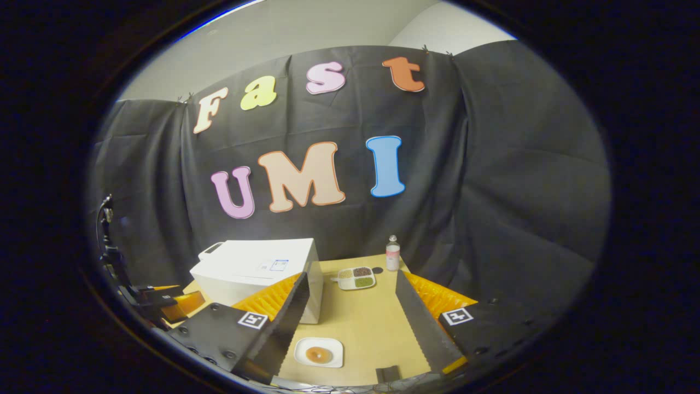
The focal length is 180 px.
Q: How far does the small bottle at (392, 254) sit from the oven at (257, 270) (centimetres)?
A: ~51.2 cm.
Q: Which is closer: the small bottle at (392, 254), the oven at (257, 270)?
A: The oven.
Q: Quick one: depth of pixel (446, 85) (centimetres)?
A: ~60.3 cm.
Q: If you measured straight from pixel (289, 256) to pixel (240, 307) with a ruler, what would you get (centimetres)?
A: ~45.9 cm.
